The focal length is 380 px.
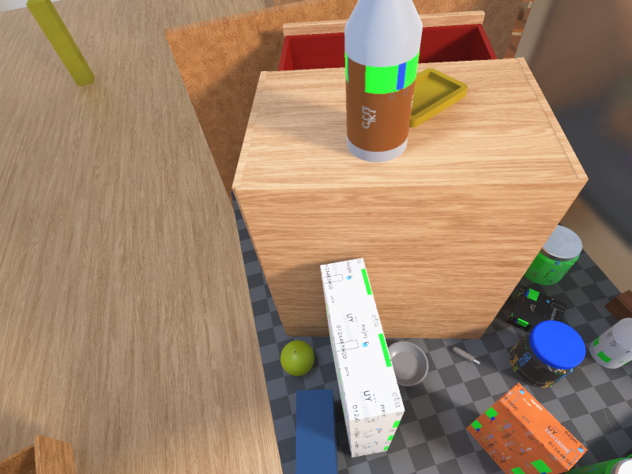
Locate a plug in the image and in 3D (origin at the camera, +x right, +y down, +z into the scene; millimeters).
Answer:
[465, 355], at (267, 210, 677)

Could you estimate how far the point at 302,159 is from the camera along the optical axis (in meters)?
0.434

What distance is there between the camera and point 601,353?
25.36 inches

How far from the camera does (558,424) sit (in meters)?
0.452

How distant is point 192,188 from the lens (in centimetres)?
201.5

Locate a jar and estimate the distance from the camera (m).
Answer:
(555, 257), 0.685 m

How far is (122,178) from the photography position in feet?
6.913

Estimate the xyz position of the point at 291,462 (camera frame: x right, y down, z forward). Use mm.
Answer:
(-40, 361, 609)

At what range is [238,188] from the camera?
1.360 feet

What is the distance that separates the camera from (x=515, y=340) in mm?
696

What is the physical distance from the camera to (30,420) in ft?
4.477

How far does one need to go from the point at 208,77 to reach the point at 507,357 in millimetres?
768

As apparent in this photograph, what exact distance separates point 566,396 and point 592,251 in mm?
376

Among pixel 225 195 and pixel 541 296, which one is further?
pixel 225 195

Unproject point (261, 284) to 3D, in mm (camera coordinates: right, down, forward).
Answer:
(-116, 101, 813)

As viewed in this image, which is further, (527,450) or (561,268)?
(561,268)

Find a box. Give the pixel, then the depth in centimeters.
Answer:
(525, 436), 46.5 centimeters

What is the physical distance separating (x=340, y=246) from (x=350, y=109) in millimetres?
175

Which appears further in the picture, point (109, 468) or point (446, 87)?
point (109, 468)

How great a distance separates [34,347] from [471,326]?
5.526ft
